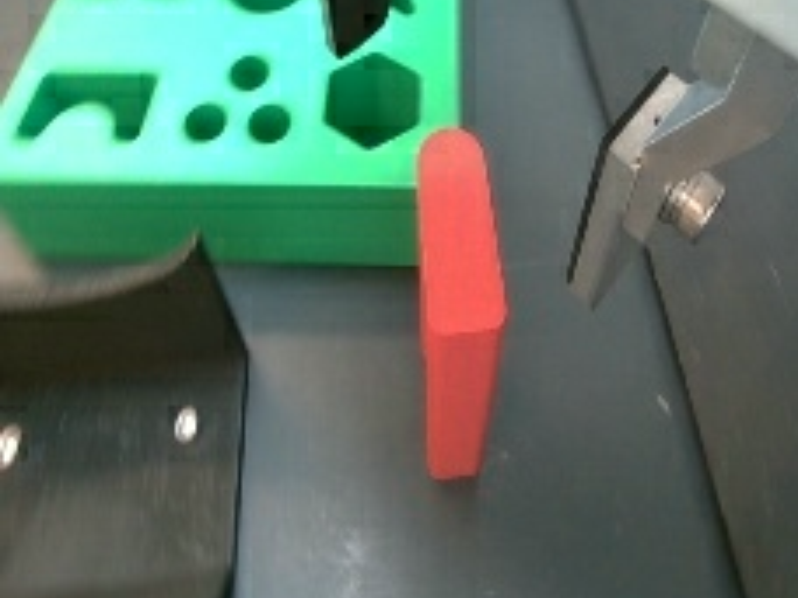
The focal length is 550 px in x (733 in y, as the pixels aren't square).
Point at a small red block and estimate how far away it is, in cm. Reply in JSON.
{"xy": [463, 281], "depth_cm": 17.0}
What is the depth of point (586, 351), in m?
0.272
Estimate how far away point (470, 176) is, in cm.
18.8
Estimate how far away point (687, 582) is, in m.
0.225
